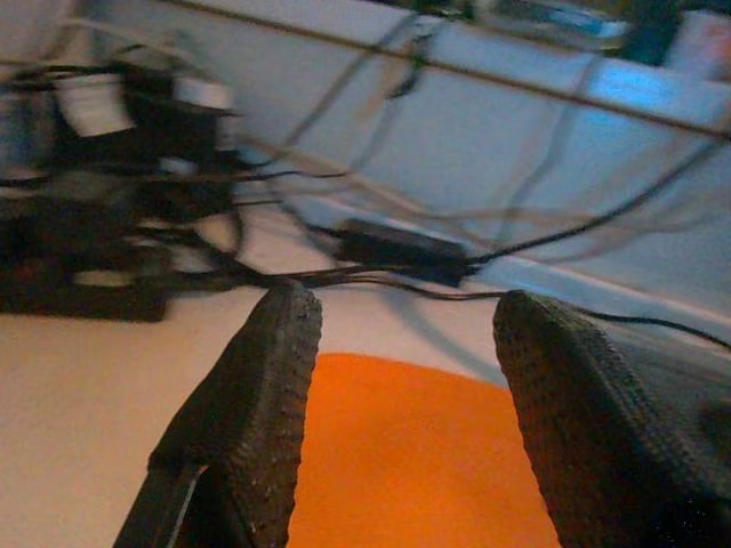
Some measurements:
For this photo, is pixel (396, 324) or pixel (532, 183) closer to the camera? Reply in plain English.
Comparing pixel (396, 324) with pixel (532, 183), the nearer to the camera is pixel (396, 324).
What's the distance from my viewpoint to pixel (316, 182)? Give it in meters. Reply in plain English.
Pixel (316, 182) appears at a camera distance of 0.519 metres.
Is it pixel (593, 306) or pixel (17, 391) that's farther from the camera? Reply in plain English.
Between pixel (17, 391) and pixel (593, 306), the one that lies farther from the camera is pixel (593, 306).
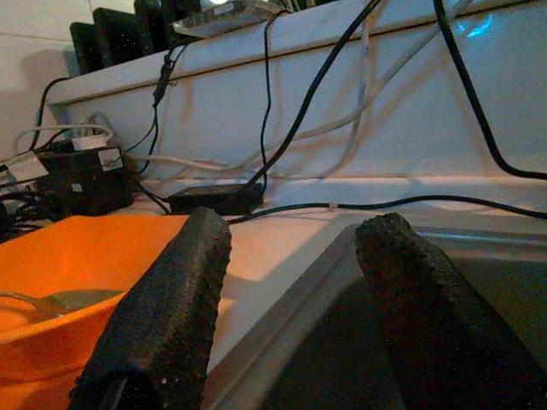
For this photo, is pixel (439, 293) or pixel (276, 128) closer to the camera? Reply in plain English.
Comparing pixel (439, 293) with pixel (276, 128), the nearer to the camera is pixel (439, 293).
What's the distance from my viewpoint to the bowl at pixel (75, 256)? Give it in meters. Reply in plain English.
The bowl at pixel (75, 256) appears at a camera distance of 0.307 metres.
Is it pixel (235, 356) or pixel (424, 34) that's farther from the camera? Reply in plain English.
Between pixel (424, 34) and pixel (235, 356), the one that lies farther from the camera is pixel (424, 34).
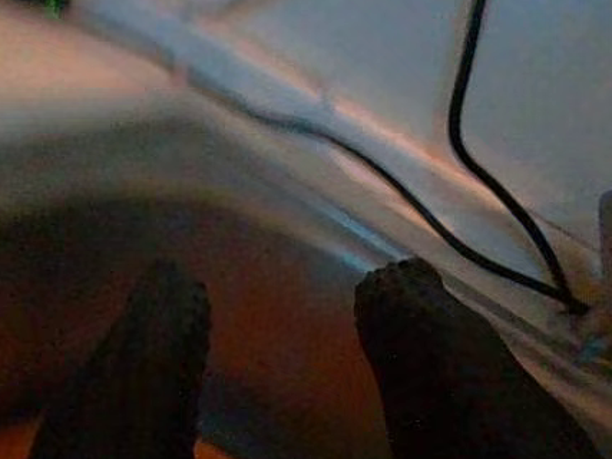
For this photo, is pixel (230, 78) or pixel (351, 231) closer to the camera? Reply in plain English.
Comparing pixel (230, 78) with pixel (351, 231), the nearer to the camera is pixel (351, 231).
What's the distance from my viewpoint to pixel (555, 180)? Give it in meters. Reply in plain English.
Pixel (555, 180) appears at a camera distance of 0.356 metres.
Is it pixel (529, 353) or pixel (413, 349) that's farther from the camera? Reply in plain English.
Between pixel (413, 349) and pixel (529, 353), the one that lies farther from the camera is pixel (529, 353).
